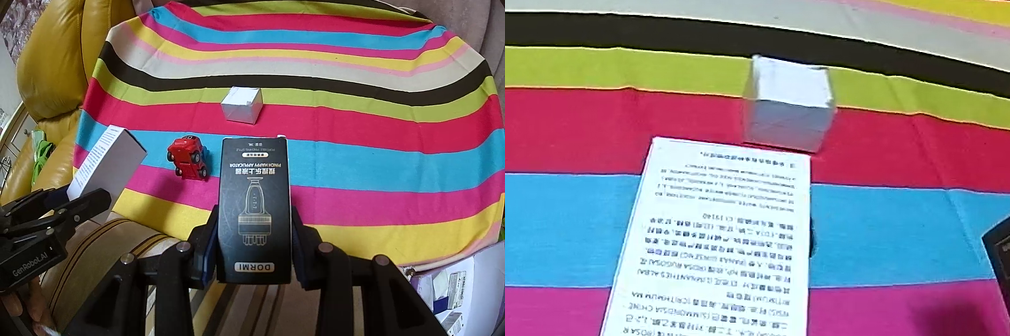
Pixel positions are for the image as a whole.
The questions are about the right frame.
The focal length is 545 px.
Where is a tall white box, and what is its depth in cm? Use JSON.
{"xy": [708, 304], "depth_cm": 10.8}
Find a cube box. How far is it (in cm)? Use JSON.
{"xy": [789, 106], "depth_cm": 27.5}
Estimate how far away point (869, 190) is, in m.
0.29
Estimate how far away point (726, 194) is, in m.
0.12
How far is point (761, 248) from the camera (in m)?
0.12
